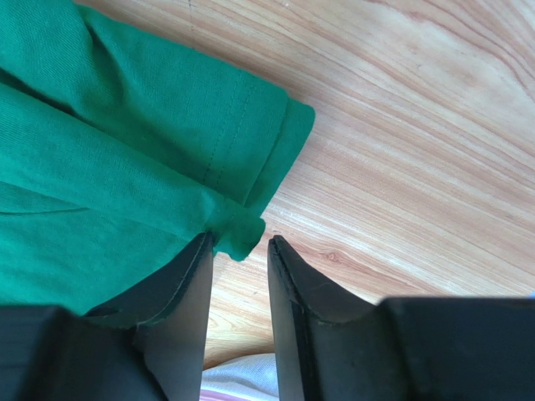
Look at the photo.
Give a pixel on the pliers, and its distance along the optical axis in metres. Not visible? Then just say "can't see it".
can't see it
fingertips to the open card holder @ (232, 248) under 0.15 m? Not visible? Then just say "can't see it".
can't see it
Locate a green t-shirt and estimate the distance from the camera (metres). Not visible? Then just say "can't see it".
(13, 166), 0.136 m
